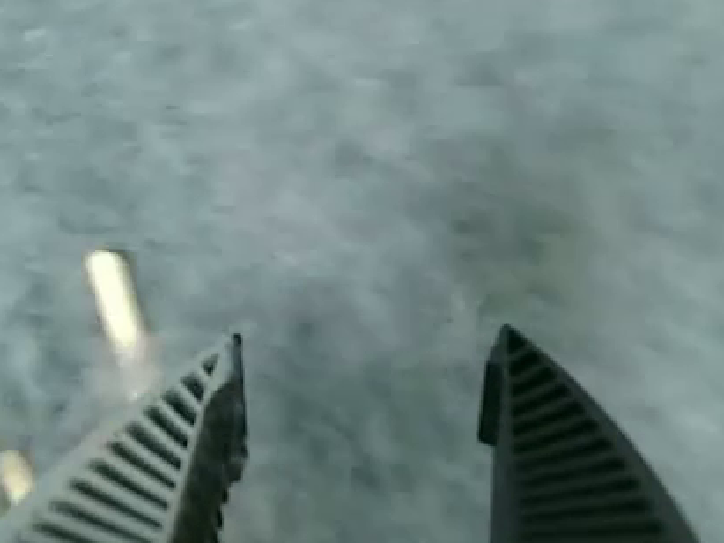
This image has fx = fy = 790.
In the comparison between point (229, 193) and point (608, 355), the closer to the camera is point (229, 193).
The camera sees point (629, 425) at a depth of 18.5 centimeters.
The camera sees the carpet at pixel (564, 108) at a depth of 17.9 centimeters.
